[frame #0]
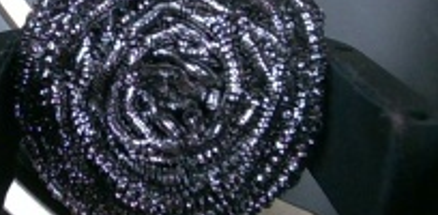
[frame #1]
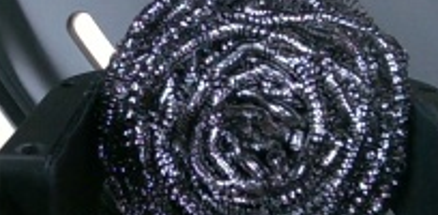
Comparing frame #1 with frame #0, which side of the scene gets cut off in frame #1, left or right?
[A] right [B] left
A
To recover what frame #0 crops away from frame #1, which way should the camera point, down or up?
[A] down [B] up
B
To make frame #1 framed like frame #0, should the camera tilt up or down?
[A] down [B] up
A
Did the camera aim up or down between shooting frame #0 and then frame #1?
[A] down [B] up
B
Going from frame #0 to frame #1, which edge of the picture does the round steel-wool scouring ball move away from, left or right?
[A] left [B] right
A
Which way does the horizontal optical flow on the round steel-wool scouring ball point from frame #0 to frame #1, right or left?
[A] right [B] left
A
